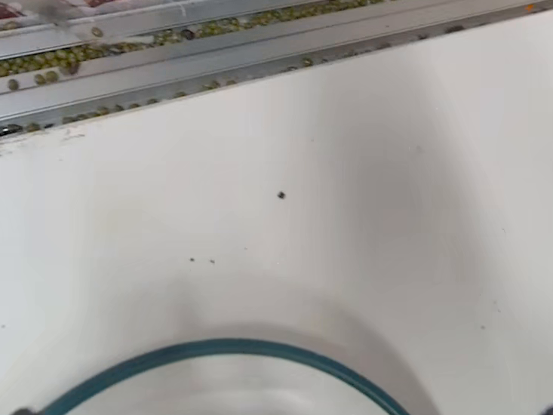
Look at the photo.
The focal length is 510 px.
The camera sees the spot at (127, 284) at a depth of 6.9 inches.
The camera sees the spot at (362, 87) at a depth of 8.5 inches.
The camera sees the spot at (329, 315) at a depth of 7.6 inches.
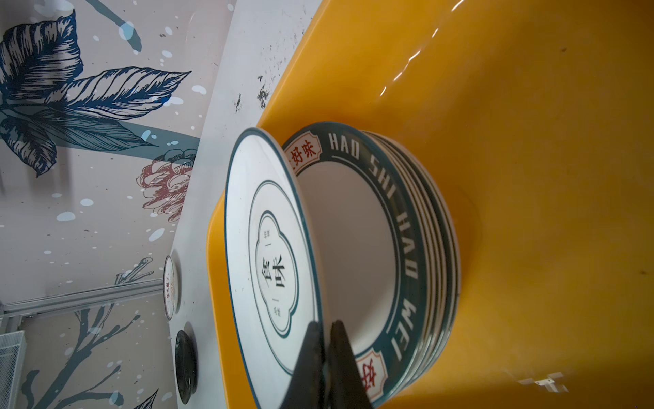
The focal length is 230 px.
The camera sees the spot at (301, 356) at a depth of 2.9 inches.
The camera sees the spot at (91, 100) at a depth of 17.1 inches.
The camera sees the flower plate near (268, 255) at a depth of 6.4 inches.
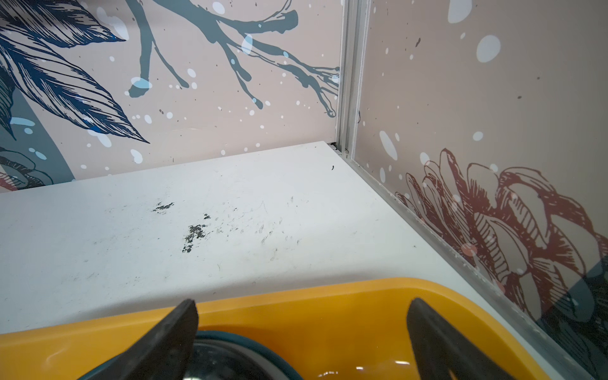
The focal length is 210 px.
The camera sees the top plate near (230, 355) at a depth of 4.6 inches.
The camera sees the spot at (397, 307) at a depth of 5.8 inches.
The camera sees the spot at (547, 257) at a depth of 8.3 inches.
